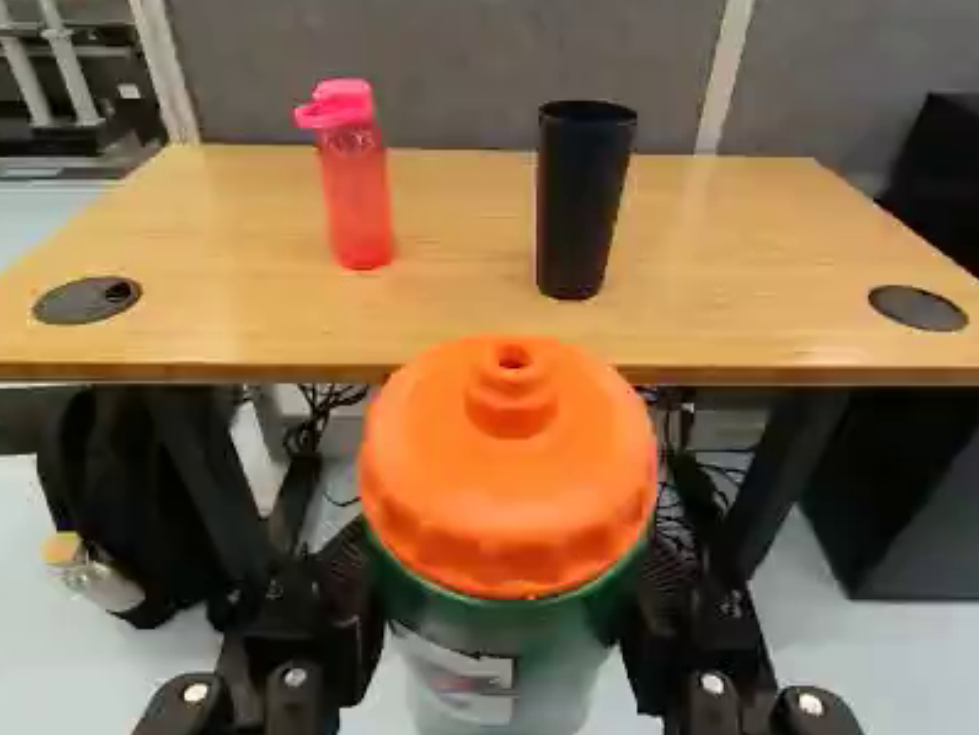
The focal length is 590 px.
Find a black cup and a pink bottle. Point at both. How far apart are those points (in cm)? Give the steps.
Black cup: pixel (586, 133), depth ≈ 48.6 cm
Pink bottle: pixel (340, 114), depth ≈ 52.2 cm
Difference in the image plane ≈ 21.7 cm
Depth difference = 52.2 - 48.6 = 3.6 cm
Straight-line distance = √(difference in the image plane² + depth difference²) = √(21.7² + 3.6²) = 22.0 cm
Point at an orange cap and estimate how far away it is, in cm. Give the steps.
Pixel: (510, 463)
Opposite edges: (360, 468), (655, 468)
Size in the image = 655 - 360 = 295 px
True size ≈ 6.3 cm
Depth = focal length × true size / size in the image = 590 × 6.3 / 295 = 12.6 cm
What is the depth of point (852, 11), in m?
0.871
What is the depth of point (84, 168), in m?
2.696
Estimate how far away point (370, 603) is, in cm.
15.0
